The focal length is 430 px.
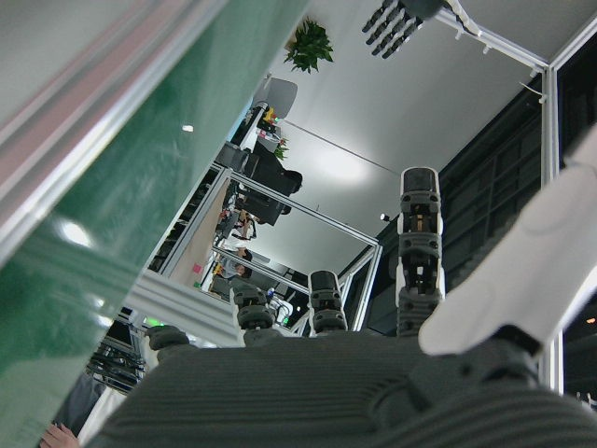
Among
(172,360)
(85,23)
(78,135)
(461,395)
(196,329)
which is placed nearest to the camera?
(461,395)

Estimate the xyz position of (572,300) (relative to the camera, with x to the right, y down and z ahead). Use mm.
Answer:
(44, 12, 69)

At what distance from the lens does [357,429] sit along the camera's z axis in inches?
2.64

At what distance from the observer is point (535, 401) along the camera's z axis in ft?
0.198

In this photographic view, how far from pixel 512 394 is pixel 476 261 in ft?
0.084

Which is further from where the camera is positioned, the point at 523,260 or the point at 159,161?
the point at 159,161

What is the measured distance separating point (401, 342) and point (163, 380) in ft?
0.156

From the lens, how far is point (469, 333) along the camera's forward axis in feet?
0.245

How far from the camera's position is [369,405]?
72mm

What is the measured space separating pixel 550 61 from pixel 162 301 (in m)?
1.372

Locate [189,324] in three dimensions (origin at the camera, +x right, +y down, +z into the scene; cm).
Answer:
(-16.5, 14.6, 65.0)

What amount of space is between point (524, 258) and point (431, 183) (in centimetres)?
12.4

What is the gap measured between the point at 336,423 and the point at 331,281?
166 mm

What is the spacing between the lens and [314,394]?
76 millimetres

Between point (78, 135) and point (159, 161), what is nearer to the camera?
point (78, 135)

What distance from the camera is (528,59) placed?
134.6 centimetres

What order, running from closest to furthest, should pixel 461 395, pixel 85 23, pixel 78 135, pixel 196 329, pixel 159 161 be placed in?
1. pixel 461 395
2. pixel 78 135
3. pixel 159 161
4. pixel 85 23
5. pixel 196 329

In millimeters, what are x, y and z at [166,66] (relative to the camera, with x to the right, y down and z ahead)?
(-88, -106, 285)

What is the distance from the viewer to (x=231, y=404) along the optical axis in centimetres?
7.4

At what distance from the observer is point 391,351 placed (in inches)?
3.40

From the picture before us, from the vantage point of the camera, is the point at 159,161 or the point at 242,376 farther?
the point at 159,161

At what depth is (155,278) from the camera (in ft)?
2.211

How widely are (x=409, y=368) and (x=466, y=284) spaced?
0.019 meters
